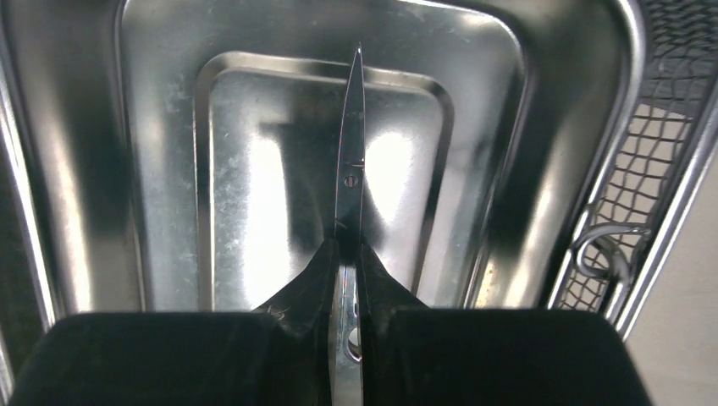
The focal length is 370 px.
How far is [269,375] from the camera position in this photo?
0.117 ft

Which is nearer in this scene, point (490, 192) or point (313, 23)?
point (313, 23)

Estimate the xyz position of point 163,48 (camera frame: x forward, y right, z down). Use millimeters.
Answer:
(121, -64, -53)

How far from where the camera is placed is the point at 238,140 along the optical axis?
13.6 centimetres

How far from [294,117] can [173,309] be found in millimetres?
98

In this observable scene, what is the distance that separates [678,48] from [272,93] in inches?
4.56

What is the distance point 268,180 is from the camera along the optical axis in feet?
0.468

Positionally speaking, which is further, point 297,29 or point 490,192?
point 490,192

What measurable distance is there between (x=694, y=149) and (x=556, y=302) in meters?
0.056

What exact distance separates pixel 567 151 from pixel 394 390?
11.3 cm

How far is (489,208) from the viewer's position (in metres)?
0.155

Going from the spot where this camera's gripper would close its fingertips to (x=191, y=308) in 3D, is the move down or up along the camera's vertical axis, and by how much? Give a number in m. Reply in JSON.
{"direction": "down", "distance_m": 0.026}

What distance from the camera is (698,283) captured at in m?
0.190

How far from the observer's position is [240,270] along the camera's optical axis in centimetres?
15.4

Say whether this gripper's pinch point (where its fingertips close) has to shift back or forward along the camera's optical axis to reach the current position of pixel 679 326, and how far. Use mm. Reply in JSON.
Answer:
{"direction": "forward", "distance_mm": 51}

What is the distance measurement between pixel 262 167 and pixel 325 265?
0.163 feet

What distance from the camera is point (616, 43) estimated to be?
0.094m

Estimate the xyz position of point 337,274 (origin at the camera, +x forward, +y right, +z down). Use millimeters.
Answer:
(110, -5, 20)

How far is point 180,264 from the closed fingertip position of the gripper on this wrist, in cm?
6.9

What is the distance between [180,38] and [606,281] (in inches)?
5.95

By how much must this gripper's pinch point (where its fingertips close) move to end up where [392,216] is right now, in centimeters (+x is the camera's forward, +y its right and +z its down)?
(0.4, 1.9, -1.4)

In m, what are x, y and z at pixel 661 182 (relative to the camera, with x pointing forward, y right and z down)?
(0.092, 0.078, -0.006)

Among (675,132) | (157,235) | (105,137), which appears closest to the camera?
(675,132)

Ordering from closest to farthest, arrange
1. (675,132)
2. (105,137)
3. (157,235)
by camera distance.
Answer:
(675,132), (105,137), (157,235)

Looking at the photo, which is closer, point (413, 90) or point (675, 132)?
point (675, 132)

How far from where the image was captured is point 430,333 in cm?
3.3

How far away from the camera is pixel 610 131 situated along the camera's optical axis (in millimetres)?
104
